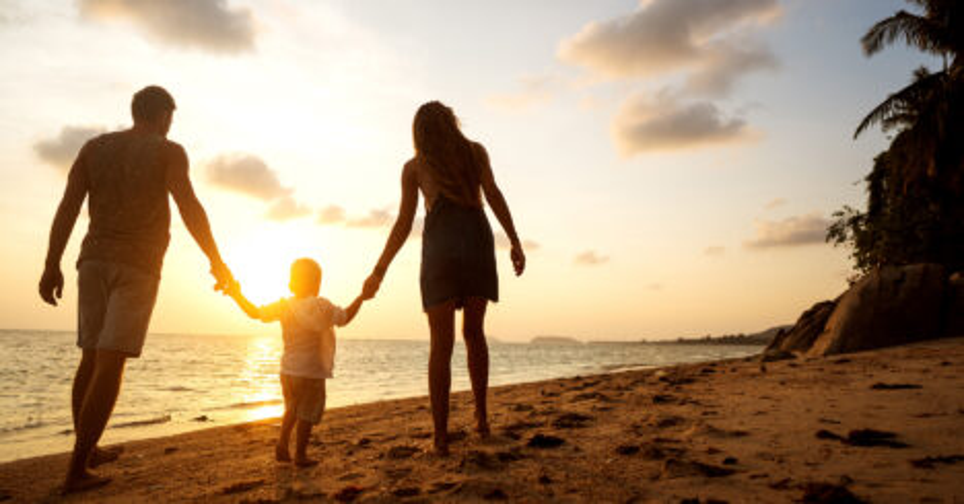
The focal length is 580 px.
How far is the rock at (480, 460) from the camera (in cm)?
332.6
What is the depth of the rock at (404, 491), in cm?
292.2
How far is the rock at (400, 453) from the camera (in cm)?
406.8
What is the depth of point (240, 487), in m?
3.425
